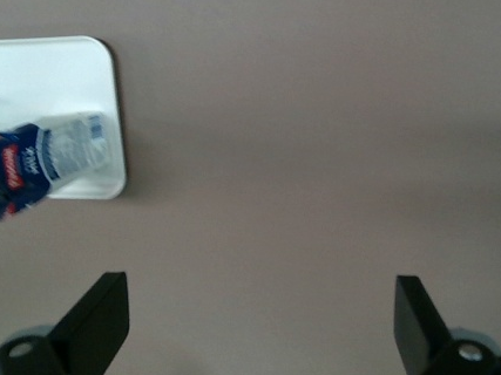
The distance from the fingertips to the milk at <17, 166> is 413 mm.
